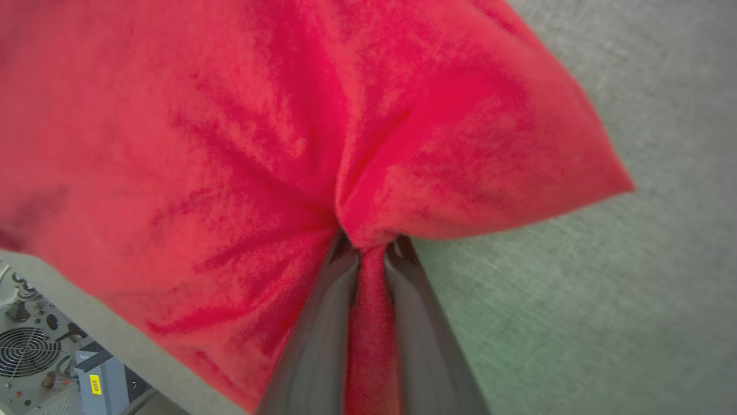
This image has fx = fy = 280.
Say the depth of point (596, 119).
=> 2.8in
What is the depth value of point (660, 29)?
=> 2.6in
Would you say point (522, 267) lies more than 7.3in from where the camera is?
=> no
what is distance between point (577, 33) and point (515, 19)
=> 0.6in
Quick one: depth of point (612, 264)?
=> 3.0in
